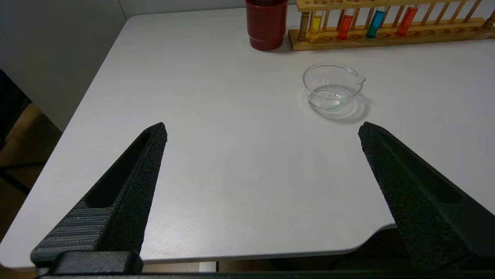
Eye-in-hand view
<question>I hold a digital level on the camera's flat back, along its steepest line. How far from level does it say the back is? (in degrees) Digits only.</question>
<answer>39</answer>
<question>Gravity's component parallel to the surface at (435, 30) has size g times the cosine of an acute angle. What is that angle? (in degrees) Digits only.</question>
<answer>88</answer>
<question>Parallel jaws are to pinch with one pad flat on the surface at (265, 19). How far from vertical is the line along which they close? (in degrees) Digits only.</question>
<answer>89</answer>
